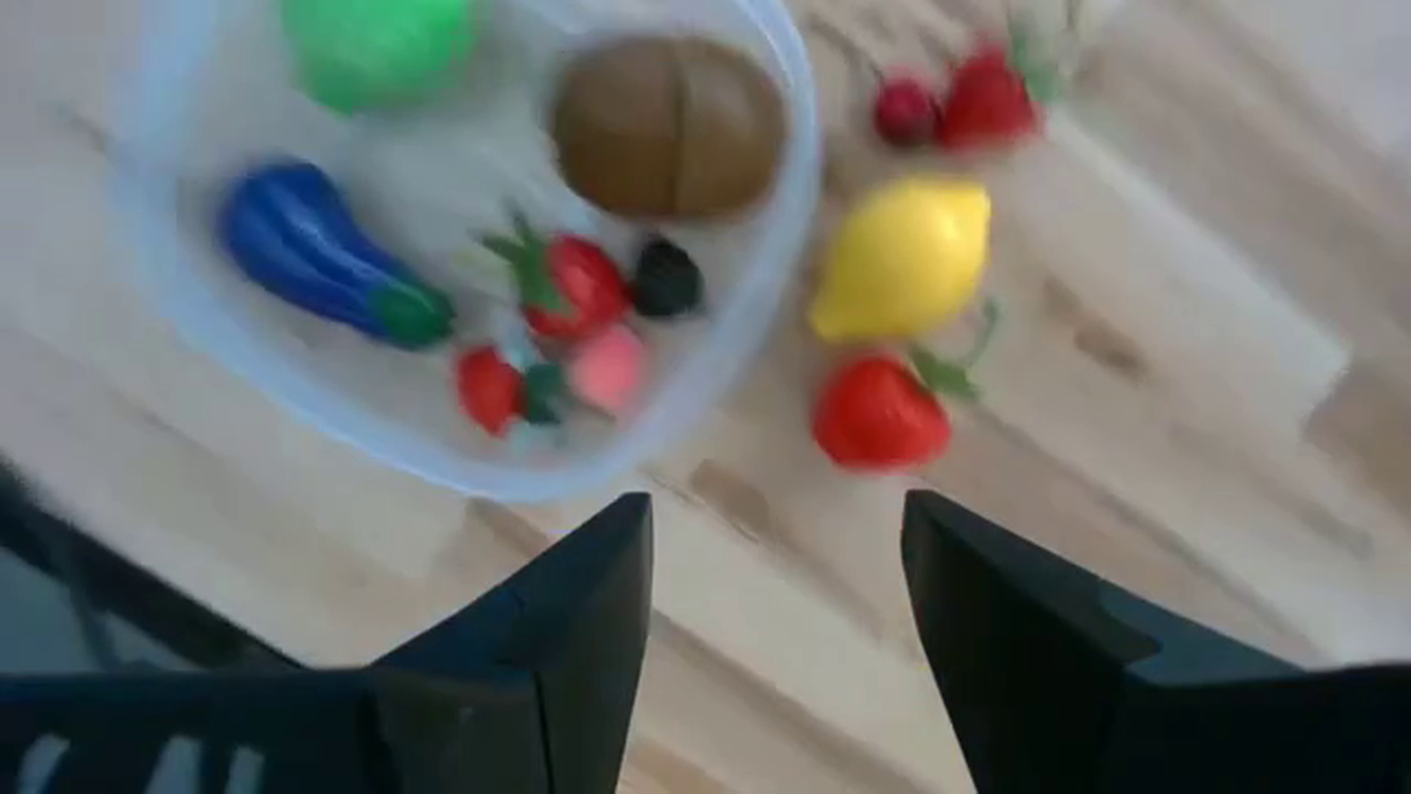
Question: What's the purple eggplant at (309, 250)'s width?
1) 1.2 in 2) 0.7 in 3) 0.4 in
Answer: 1)

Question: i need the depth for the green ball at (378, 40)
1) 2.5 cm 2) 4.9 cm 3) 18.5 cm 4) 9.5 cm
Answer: 3)

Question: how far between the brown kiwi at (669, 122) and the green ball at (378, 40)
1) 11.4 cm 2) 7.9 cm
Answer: 2)

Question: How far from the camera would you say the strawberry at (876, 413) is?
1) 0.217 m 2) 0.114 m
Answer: 1)

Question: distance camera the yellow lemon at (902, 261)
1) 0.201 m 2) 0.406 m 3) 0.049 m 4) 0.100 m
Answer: 1)

